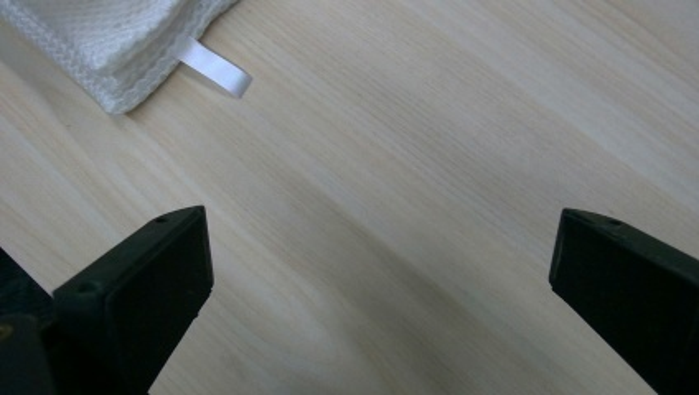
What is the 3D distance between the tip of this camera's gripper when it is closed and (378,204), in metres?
0.030

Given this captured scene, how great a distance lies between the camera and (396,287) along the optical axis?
0.139 metres

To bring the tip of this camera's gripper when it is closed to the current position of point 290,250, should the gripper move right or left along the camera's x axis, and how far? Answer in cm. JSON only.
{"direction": "left", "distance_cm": 3.2}

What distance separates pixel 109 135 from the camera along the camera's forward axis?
0.511 ft

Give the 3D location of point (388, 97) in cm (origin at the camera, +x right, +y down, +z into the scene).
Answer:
(1.6, -4.0, 14.6)

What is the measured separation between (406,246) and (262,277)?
0.059m

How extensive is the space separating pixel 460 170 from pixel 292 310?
86mm

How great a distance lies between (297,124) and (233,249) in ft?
0.189

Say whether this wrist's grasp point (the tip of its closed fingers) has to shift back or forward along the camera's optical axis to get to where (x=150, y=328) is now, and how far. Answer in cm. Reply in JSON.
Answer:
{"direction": "back", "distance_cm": 4.6}

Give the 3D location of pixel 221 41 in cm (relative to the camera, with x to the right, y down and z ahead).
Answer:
(-5.5, -6.7, 15.4)

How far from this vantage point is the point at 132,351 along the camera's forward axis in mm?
61

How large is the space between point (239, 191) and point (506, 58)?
121 mm

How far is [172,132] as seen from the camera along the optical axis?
153mm

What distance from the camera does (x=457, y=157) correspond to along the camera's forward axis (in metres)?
0.141

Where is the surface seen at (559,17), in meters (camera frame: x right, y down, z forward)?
(0.084, -0.072, 0.142)

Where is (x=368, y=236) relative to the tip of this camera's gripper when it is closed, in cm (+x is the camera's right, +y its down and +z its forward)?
(-0.1, 0.9, 2.9)

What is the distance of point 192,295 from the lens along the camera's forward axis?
0.081 m

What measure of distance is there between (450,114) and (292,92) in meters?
0.065

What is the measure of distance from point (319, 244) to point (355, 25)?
0.092 m

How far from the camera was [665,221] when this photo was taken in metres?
0.133

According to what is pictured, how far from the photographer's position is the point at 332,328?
141 mm

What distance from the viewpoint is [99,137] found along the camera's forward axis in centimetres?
15.6
